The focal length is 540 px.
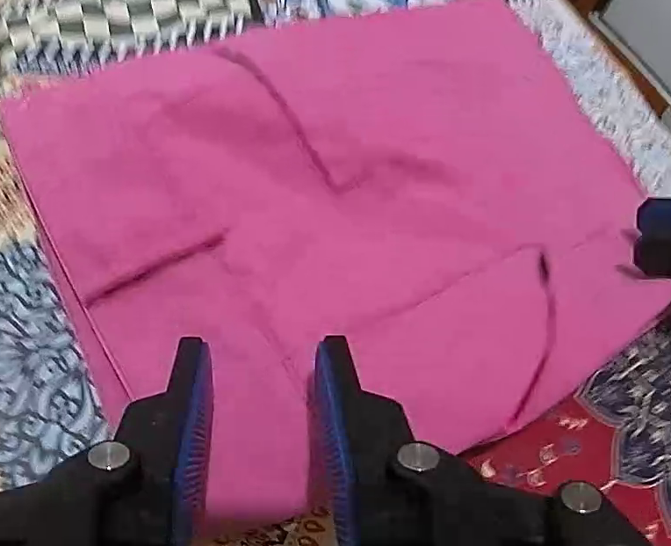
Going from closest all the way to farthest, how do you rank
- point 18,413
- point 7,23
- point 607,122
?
1. point 18,413
2. point 7,23
3. point 607,122

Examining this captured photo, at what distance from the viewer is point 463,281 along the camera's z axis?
0.180m

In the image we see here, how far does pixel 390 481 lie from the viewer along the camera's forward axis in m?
0.080

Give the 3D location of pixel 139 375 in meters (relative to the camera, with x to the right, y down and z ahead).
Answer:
(-0.055, 0.030, 0.146)

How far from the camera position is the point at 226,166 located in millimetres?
187

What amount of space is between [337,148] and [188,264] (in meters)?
0.072

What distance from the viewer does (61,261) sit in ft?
0.522

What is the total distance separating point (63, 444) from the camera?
151mm

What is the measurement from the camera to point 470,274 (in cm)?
18.4

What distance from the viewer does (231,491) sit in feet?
0.422

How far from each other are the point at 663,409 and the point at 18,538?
206mm

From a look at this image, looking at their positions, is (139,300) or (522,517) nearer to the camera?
(522,517)

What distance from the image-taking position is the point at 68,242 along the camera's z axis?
0.161 m

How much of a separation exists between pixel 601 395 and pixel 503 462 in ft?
0.159

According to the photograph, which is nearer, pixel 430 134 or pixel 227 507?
pixel 227 507

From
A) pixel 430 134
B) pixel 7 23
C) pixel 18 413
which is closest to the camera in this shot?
pixel 18 413

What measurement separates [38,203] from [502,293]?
0.536ft

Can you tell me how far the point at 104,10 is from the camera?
10.47 inches

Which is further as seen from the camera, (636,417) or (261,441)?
(636,417)

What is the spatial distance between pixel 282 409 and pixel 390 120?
12.8 cm

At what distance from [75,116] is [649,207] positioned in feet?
0.778

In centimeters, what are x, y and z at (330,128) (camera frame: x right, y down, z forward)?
(-0.1, -5.4, 20.0)

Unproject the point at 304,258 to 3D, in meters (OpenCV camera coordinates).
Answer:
(-0.010, -0.005, 0.176)
